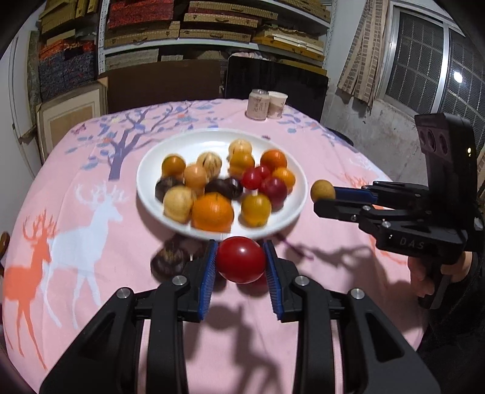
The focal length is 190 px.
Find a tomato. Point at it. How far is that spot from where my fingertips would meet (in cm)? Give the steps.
Where the fingertips would meet: pixel (239, 248), depth ≈ 13.1 cm
Tomato: pixel (241, 260), depth ≈ 10.1 cm
Forward = object depth - fingertip depth = 10.1 - 13.1 = -3.0 cm
Right of the fingertips ≈ 0.1 cm
Down from the fingertips ≈ -0.1 cm
Distance = √(forward² + right² + down²) = √((-3.0)² + 0.1² + (-0.1)²) = 3.0 cm
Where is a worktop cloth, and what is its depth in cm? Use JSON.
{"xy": [91, 273], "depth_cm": 14.9}
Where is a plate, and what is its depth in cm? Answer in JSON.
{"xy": [152, 170], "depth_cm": 26.2}
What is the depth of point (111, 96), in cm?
90.2
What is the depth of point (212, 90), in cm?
120.2
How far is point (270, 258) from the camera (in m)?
0.101
